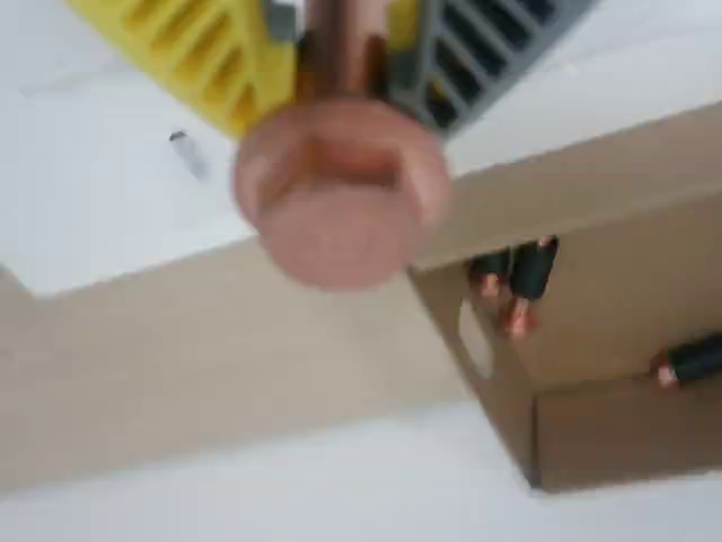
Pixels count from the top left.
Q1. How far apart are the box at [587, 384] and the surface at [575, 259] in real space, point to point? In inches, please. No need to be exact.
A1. 4

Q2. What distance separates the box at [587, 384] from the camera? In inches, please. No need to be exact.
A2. 15

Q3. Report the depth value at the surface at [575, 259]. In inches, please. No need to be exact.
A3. 13

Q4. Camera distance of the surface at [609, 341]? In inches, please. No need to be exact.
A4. 14

